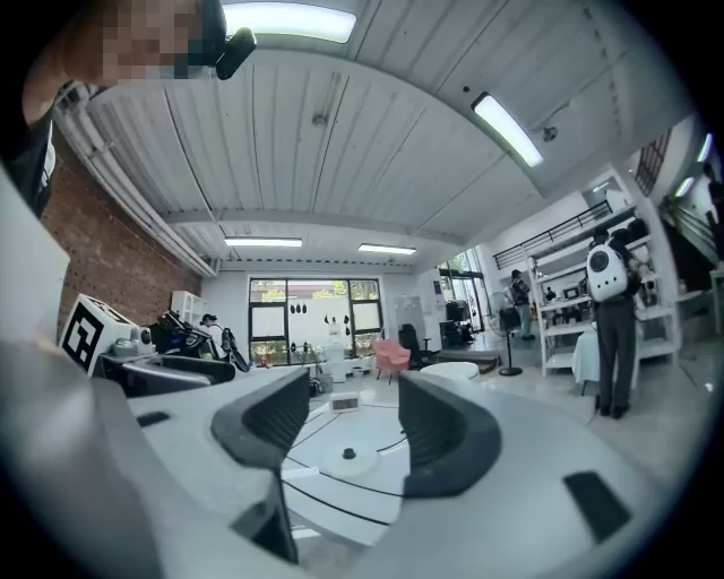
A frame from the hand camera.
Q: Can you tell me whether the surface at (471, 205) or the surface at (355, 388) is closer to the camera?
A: the surface at (471, 205)
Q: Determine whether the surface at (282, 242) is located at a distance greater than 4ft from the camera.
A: yes
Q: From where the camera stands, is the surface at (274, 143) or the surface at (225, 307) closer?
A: the surface at (274, 143)
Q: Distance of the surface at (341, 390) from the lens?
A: 9.6ft
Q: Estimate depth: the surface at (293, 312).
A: 13.5ft
